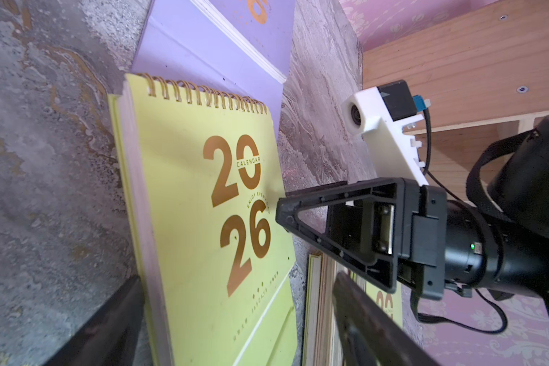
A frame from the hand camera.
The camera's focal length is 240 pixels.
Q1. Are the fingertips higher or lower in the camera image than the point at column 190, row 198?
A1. lower

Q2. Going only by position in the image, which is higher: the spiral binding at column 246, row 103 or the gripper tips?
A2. the spiral binding at column 246, row 103

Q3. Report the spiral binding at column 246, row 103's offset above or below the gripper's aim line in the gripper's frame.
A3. up by 3.0 cm

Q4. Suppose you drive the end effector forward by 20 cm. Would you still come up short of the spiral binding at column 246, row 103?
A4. no

